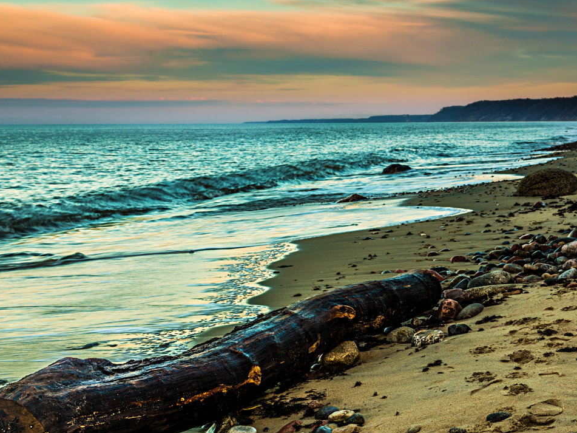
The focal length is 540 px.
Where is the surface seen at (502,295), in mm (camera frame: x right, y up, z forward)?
(2080, -766, 5144)

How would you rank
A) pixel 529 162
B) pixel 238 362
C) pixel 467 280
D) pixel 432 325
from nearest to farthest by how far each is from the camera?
1. pixel 238 362
2. pixel 432 325
3. pixel 467 280
4. pixel 529 162

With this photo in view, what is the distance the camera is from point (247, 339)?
404cm

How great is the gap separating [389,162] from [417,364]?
33.2 m

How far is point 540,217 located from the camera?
10678 millimetres

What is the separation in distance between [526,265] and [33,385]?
515cm

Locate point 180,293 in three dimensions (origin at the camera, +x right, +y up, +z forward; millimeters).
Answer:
(-1448, -1026, 7195)

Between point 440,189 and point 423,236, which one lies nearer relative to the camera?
point 423,236

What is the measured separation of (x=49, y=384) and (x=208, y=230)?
981 cm

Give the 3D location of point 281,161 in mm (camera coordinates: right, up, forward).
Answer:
(-455, 3799, 36966)

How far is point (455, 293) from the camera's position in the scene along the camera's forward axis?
17.3 feet

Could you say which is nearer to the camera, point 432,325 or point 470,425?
point 470,425

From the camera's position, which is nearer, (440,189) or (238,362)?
(238,362)

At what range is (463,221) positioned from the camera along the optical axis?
11.2 meters

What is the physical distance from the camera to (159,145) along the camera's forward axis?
243ft

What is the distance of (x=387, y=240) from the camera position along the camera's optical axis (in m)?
9.75

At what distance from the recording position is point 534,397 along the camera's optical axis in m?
2.91

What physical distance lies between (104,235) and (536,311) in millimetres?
11083

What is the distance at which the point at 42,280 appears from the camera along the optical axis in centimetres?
850

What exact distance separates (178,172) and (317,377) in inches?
1066

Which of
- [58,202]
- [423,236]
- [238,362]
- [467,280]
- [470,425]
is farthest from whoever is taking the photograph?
[58,202]

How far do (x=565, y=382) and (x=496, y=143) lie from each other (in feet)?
201

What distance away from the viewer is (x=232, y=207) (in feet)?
58.3
